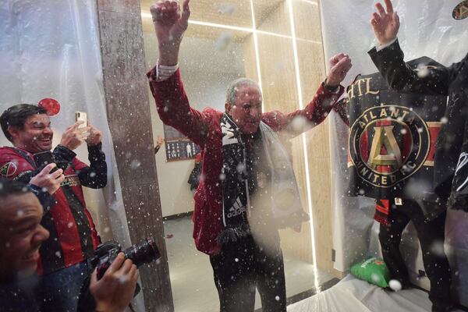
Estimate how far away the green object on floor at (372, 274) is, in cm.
168.3
